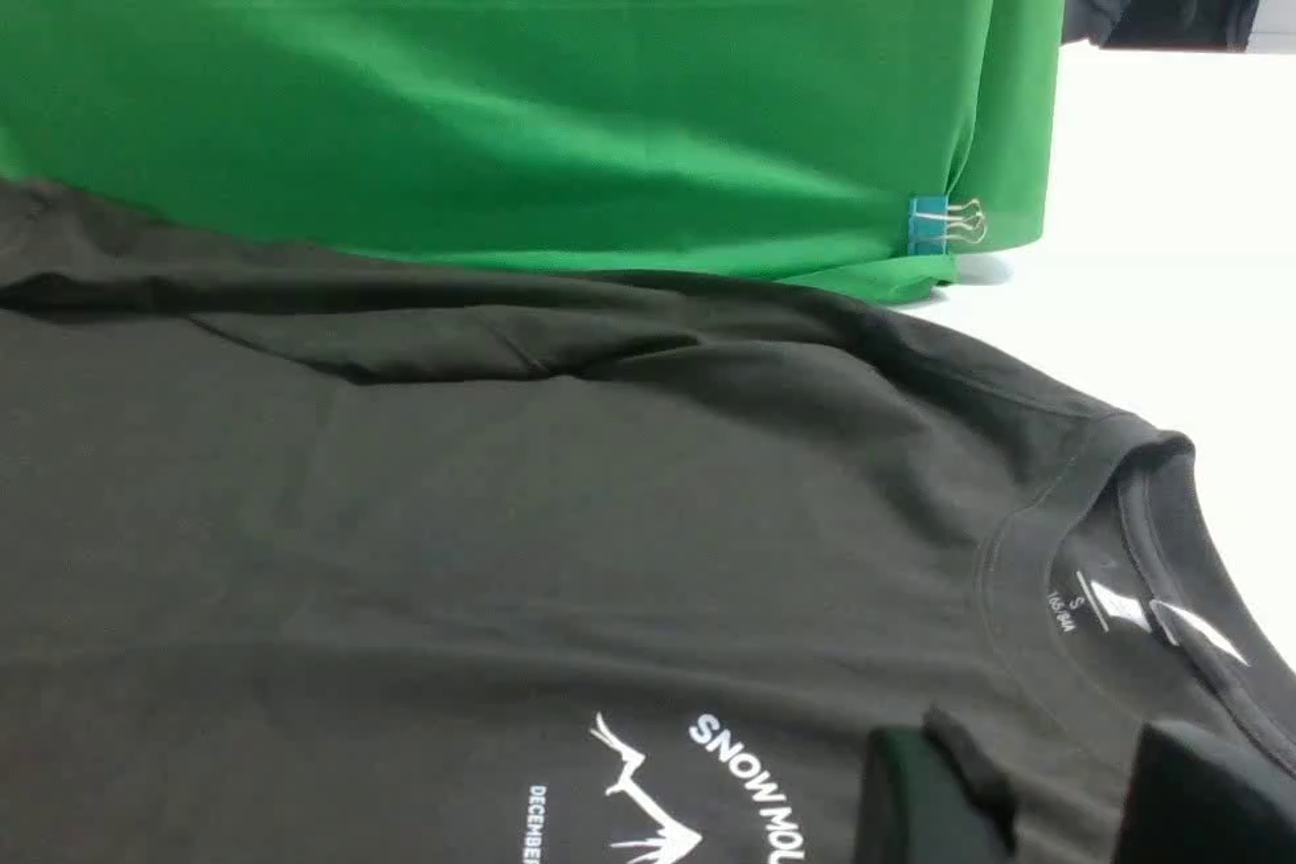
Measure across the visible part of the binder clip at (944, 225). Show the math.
Actual size ≈ 4.5 cm
Opposite edges: (909, 225), (987, 225)
Size in pixels = 987 - 909 = 78 px
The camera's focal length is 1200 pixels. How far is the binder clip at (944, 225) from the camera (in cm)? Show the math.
Depth = focal length × actual size / size in pixels = 1200 × 4.5 / 78 = 69.2 cm
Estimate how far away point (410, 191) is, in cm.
66.5
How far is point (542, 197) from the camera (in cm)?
66.0
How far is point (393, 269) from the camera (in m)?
0.63
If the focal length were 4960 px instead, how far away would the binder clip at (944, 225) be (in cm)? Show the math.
Depth = focal length × actual size / size in pixels = 4960 × 4.5 / 78 = 286.2 cm
